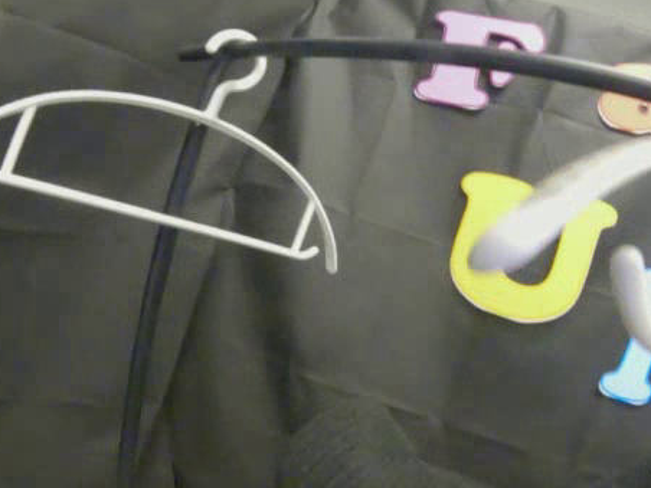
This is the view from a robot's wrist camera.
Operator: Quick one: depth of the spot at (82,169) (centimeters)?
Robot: 74 cm.
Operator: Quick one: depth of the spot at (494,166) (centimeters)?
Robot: 90 cm.
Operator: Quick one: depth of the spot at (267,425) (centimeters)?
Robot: 92 cm.
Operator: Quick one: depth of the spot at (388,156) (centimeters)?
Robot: 100 cm.
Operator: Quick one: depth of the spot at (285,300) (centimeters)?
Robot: 96 cm.
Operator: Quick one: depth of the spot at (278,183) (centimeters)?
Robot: 101 cm.
